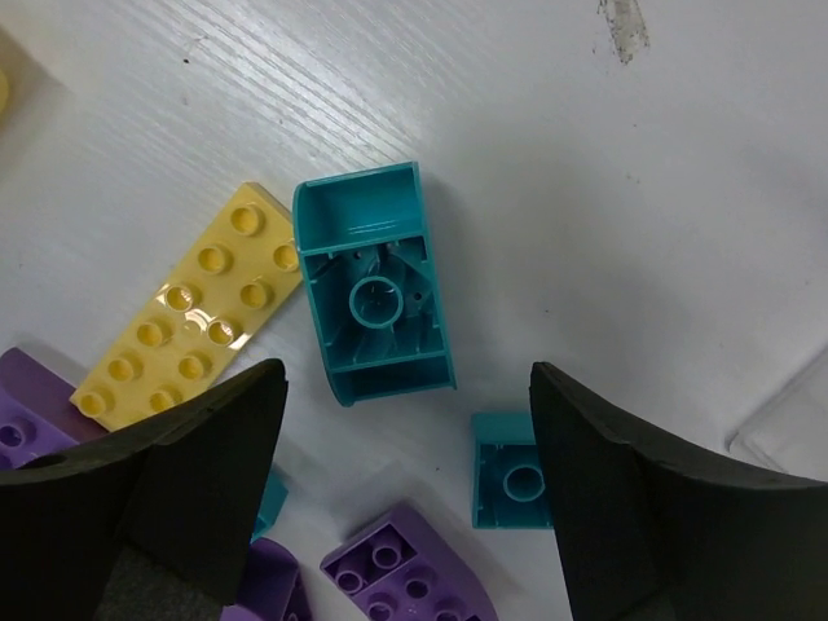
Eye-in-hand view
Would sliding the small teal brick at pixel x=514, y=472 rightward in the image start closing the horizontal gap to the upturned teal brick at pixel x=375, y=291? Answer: no
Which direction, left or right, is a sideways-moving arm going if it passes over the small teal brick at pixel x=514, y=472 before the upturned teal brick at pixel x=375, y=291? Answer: left
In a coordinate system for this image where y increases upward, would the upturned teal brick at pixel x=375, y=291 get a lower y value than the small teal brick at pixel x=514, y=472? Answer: no
